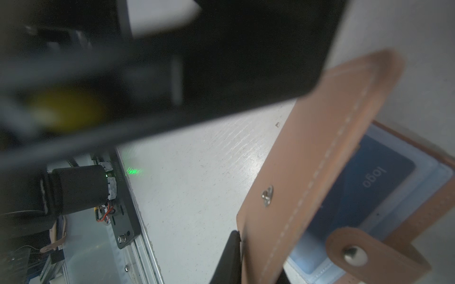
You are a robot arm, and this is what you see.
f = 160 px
The arm's lateral step to align the jaws with the blue card at [364, 197] is 7.6 centimeters to the right.
In this camera frame, the fingers aim at the blue card at [364, 197] once they move up.
Measured along the approach axis, the fingertips are short of the blue card at [364, 197] by 0.9 centimeters.
